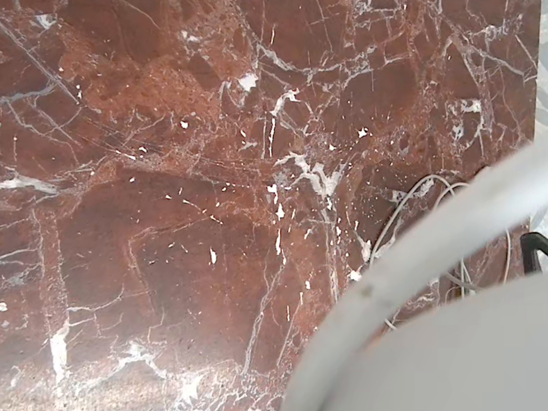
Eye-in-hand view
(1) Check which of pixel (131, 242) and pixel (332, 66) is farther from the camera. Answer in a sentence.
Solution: Between pixel (131, 242) and pixel (332, 66), the object deeper in the scene is pixel (332, 66).
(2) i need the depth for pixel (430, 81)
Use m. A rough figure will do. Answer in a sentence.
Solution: Judging by eye, pixel (430, 81) is 0.60 m from the camera.
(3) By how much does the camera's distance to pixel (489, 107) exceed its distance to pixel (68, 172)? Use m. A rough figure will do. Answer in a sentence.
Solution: From the camera, pixel (489, 107) is more distant than pixel (68, 172) by 0.32 m.
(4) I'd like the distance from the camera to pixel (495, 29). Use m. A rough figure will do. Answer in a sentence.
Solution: Pixel (495, 29) is at a depth of 0.69 m.
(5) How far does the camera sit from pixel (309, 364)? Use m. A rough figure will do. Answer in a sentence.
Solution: Pixel (309, 364) lies at roughly 0.08 m from the camera.
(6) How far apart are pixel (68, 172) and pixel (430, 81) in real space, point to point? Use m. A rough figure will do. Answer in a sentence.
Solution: distance from pixel (68, 172) to pixel (430, 81) is roughly 0.45 m
